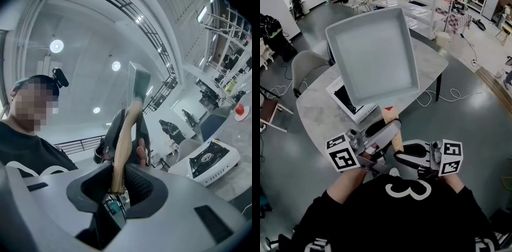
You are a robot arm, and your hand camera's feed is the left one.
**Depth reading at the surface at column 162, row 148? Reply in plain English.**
Looking through the camera, the surface at column 162, row 148 is about 3.9 m away.

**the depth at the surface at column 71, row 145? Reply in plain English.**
The distance between the lens and the surface at column 71, row 145 is 3.5 m.

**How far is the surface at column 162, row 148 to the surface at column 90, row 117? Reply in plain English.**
The surface at column 162, row 148 and the surface at column 90, row 117 sit about 5.6 m from each other.

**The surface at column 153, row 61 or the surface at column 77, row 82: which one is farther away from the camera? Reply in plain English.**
As for the surface at column 153, row 61 and the surface at column 77, row 82, the farther away is the surface at column 153, row 61.

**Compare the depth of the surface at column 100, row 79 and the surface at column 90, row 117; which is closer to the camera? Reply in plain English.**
Of the surface at column 100, row 79 and the surface at column 90, row 117, nearest the camera position is the surface at column 100, row 79.

